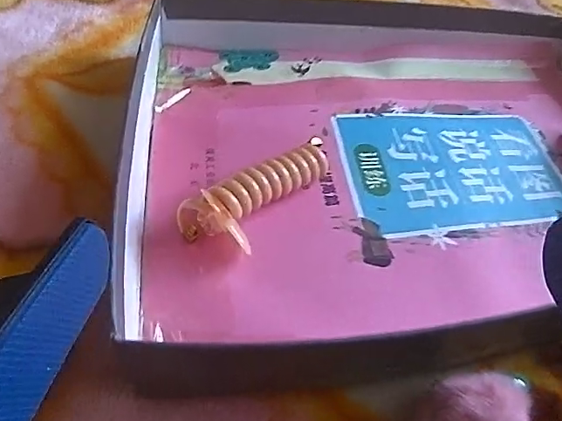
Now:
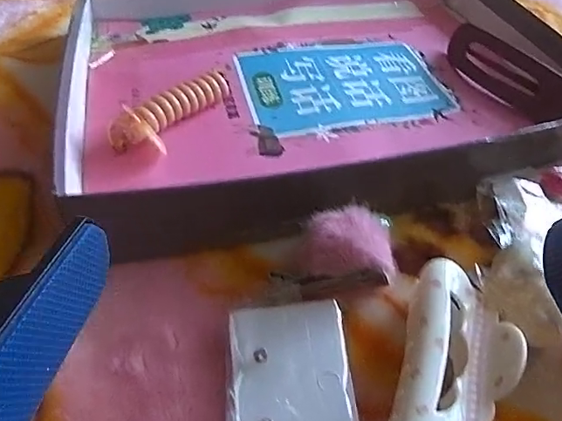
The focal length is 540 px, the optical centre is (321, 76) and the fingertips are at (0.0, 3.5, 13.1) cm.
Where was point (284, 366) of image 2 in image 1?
out of view
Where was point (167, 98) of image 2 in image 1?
[253, 176]
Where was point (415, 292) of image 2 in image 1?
out of view
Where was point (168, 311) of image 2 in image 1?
out of view
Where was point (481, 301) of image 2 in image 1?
out of view
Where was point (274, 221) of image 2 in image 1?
[384, 367]
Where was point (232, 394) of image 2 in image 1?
out of view
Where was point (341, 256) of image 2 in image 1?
out of view
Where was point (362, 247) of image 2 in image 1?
out of view
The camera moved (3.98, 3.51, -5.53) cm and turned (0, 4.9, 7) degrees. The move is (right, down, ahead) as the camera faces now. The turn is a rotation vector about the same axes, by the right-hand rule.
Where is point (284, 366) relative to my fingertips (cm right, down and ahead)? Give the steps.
Same point in image 1: out of view, so can't triangulate
Depth: about 16.3 cm
Right of the camera: about -1.2 cm
Down from the camera: about 9.8 cm
Offset = (right, down, depth) - fingertips = (-1.2, 9.8, 16.3) - (0.0, 3.5, 13.1) = (-1.2, 6.3, 3.2) cm
Between the fingers? no
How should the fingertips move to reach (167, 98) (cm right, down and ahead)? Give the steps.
Same point in image 1: (253, 176)
Lens distortion: small
With the camera's turn undone = (253, 176) rotated by (0, -4.9, -7) degrees = (219, 188)
Disparity in y = 188 - 98 = 90 px
Pixels from centre = 188 - 76 = 112 px
Depth = (focal length * move down - pixels from centre * move ahead) / disparity = (540 * 3.51 - 112 * (-5.53)) / 90 = (1895.4 - (-619.36)) / 90 = 2514.76 / 90 = 27.9 cm
Right of the camera: about -8.2 cm
Down from the camera: about 1.2 cm
Offset = (right, down, depth) - fingertips = (-8.2, 1.2, 27.9) - (0.0, 3.5, 13.1) = (-8.2, -2.3, 14.8) cm
Between the fingers? no
